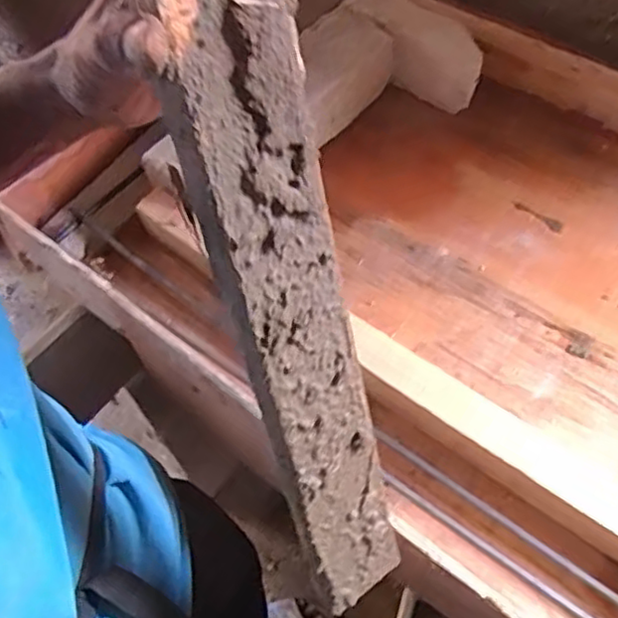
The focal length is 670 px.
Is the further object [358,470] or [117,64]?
[358,470]

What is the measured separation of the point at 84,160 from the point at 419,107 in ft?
1.238

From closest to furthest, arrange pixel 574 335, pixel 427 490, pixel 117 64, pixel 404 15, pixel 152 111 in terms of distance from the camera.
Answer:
1. pixel 117 64
2. pixel 152 111
3. pixel 427 490
4. pixel 574 335
5. pixel 404 15

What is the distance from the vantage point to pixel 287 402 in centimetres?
34.2

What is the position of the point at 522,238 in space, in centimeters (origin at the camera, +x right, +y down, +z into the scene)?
(20.8, -6.8, 66.0)

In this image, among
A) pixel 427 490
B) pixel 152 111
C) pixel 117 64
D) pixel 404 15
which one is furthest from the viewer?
pixel 404 15

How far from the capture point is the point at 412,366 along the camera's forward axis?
532mm

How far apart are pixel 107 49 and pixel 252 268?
0.354ft

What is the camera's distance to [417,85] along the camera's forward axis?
751mm

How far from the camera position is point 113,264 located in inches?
26.40

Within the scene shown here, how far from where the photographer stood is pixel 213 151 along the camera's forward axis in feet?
0.905

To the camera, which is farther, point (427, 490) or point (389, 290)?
point (389, 290)

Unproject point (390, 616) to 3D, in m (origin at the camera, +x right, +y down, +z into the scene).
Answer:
(0.153, 0.576, 1.253)

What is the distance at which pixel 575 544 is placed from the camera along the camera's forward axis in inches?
20.07

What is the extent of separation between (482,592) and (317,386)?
200 millimetres

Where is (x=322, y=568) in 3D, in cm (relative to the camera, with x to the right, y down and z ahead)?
(0.8, 15.6, 40.2)

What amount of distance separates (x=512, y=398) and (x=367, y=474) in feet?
0.735

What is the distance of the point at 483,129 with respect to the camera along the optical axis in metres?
0.754

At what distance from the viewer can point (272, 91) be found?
10.94 inches

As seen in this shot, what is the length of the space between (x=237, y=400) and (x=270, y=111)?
0.291 metres

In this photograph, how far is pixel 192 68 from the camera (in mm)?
260

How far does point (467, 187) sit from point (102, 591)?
20.25 inches

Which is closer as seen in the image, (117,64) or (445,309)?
(117,64)
